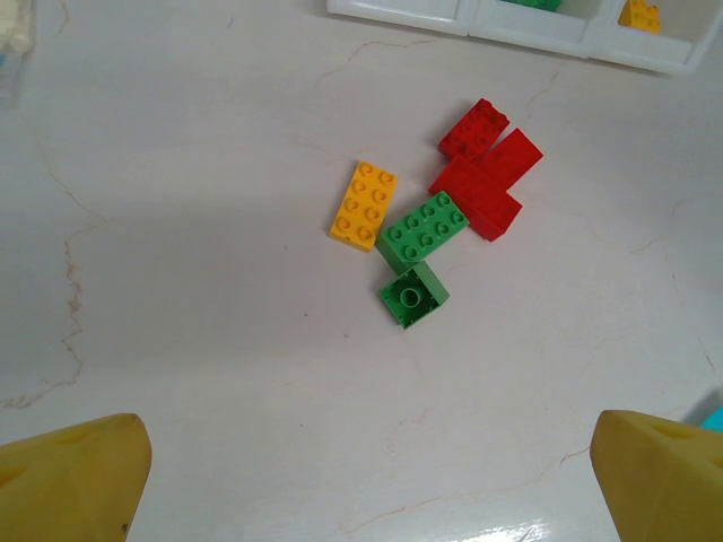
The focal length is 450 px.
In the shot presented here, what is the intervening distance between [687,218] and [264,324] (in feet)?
1.290

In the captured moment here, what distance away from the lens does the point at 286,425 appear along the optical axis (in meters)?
0.272

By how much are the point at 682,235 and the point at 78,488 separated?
47.6cm

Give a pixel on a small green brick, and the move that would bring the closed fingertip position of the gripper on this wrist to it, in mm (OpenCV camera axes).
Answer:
(412, 296), offset (33, -17, 206)

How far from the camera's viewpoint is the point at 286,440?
0.884 feet

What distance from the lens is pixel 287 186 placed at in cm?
31.6

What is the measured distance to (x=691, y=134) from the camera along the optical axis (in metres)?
0.442

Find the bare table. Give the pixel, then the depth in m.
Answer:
(171,340), 0.269 m

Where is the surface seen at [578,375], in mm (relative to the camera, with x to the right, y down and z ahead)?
(163, 79, 332)

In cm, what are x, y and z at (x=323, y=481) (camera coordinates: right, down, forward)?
(-2.3, 12.8, 26.9)

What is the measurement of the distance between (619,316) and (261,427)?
289mm

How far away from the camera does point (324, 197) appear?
1.055 ft

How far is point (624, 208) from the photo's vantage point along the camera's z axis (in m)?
0.391

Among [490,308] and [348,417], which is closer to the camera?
[348,417]

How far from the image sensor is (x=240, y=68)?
0.334 metres

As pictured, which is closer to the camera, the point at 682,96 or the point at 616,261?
the point at 616,261

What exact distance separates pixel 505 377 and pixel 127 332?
0.828ft

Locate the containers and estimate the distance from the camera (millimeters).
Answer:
(542, 27), 377 millimeters

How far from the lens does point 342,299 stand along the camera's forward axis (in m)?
0.303

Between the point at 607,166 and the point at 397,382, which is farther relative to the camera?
the point at 607,166
